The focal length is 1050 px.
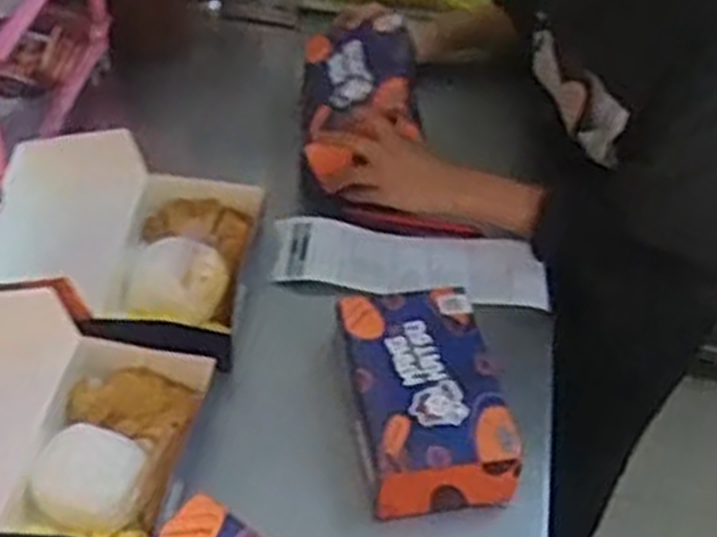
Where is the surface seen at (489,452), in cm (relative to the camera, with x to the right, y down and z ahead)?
(10.1, 14.1, 81.0)

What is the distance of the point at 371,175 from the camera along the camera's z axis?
1008mm

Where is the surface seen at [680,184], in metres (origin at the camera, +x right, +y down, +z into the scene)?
(0.280, -0.073, 0.919)

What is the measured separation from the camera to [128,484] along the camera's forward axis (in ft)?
2.547

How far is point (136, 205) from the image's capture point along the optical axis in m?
0.995

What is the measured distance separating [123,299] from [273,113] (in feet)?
1.580

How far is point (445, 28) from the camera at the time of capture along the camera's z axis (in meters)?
1.225

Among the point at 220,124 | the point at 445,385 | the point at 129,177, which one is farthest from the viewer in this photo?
the point at 220,124

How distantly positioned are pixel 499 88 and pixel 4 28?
0.540 metres

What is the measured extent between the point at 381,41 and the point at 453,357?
0.395 meters

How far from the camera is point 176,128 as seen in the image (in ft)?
4.038

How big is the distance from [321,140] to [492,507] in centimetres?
39.5

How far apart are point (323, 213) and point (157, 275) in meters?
0.199

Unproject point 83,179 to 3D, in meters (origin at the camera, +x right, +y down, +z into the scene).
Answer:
(-0.254, -0.082, 0.962)

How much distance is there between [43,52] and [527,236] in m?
0.594

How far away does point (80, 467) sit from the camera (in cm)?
78.1

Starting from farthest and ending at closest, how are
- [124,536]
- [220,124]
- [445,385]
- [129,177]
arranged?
[220,124]
[129,177]
[445,385]
[124,536]

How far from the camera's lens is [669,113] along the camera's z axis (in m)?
0.872

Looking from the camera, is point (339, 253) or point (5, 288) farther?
point (339, 253)

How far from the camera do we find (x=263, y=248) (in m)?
0.993

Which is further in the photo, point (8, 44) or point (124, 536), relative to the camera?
point (8, 44)

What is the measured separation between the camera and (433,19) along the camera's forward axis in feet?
4.055
